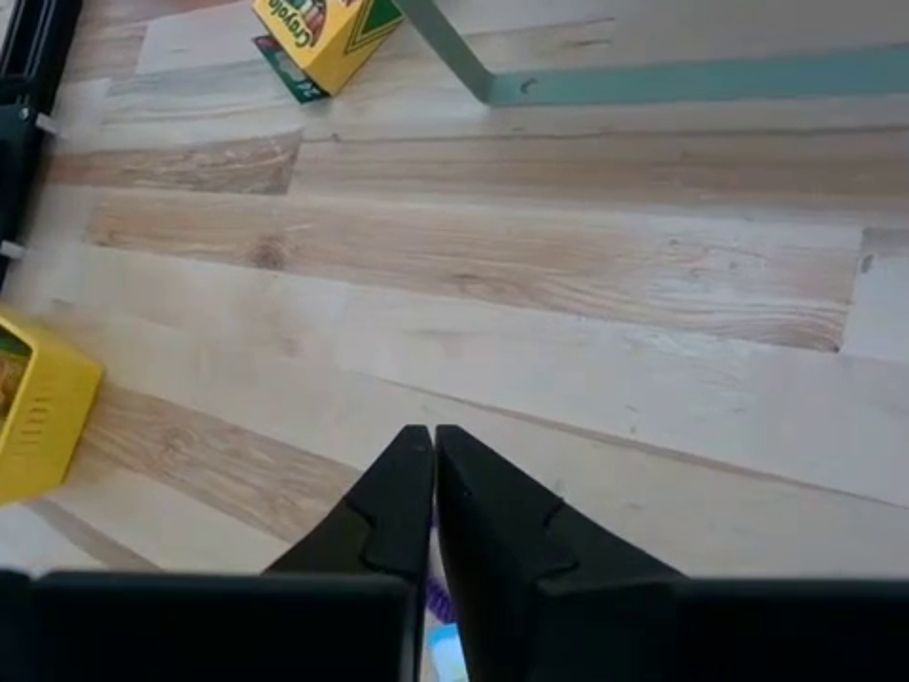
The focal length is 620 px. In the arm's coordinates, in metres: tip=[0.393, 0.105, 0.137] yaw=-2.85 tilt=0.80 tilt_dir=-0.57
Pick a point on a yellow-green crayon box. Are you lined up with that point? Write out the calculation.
Yellow-green crayon box: at (328, 31)
Spot straight below the gripper: (622, 463)
Offset right in the image ≈ -0.119 m
Offset up in the image ≈ 0.219 m
Image right, in the arm's axes = (cos(yaw), sin(yaw)) = (cos(-2.85), sin(-2.85)) = (-0.958, -0.287)
Image up, in the arm's axes = (-sin(yaw), cos(yaw)) = (0.287, -0.958)
Move = offset right × image right + offset up × image up = -0.119 × (-0.958, -0.287) + 0.219 × (0.287, -0.958) = (0.177, -0.176) m
New position = tip + move = (0.393, 0.105) + (0.177, -0.176) = (0.570, -0.071) m
Distance to move = √(0.177² + (-0.176)²) = 0.250 m
Lined up (within 0.02 m)? 0.250 ≥ 0.02, so no
